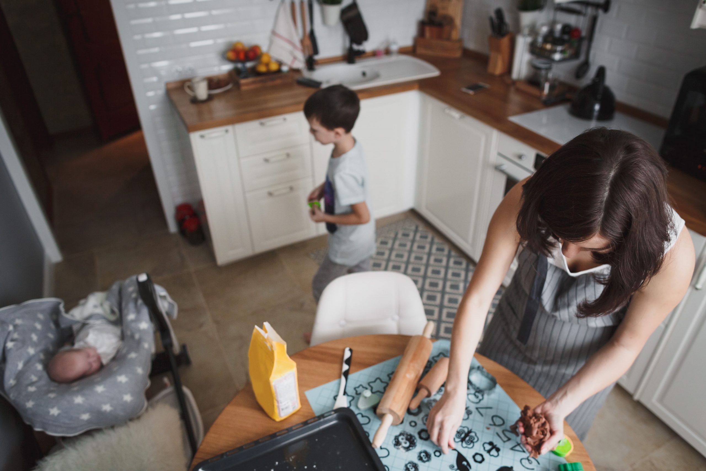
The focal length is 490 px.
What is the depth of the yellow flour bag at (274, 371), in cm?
114.6
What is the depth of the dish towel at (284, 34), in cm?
285.9
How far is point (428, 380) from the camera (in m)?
1.23
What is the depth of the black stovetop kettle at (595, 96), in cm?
229.3
